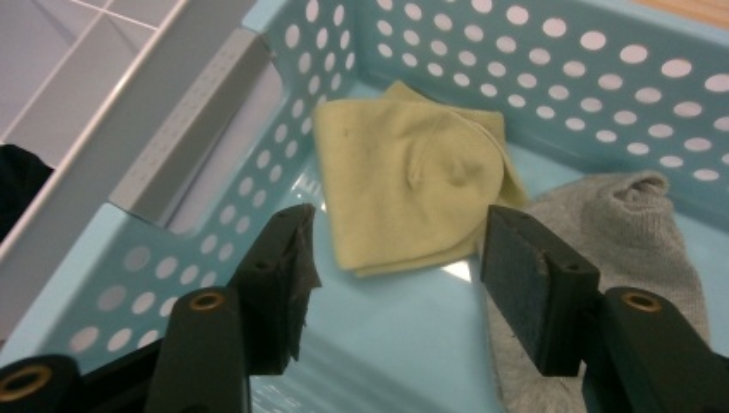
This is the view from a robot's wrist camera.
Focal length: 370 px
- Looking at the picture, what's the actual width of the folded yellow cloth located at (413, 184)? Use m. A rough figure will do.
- About 0.09 meters.
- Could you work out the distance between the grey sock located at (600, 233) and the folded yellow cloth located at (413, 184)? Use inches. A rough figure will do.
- About 3 inches.
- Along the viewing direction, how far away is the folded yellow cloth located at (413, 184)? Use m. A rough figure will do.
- About 0.18 meters.
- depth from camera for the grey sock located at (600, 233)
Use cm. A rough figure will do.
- About 15 centimeters.
